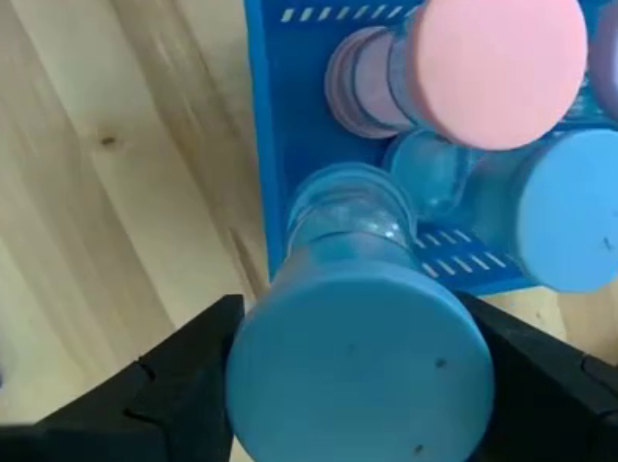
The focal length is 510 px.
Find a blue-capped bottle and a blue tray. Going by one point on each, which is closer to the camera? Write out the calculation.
Blue-capped bottle: pixel (359, 379), depth ≈ 8.2 cm
Blue tray: pixel (262, 144), depth ≈ 14.8 cm
Compare the depths: 8.2 < 14.8
Closer: blue-capped bottle
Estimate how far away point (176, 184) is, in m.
0.208
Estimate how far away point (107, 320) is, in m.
0.214
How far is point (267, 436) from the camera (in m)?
0.084
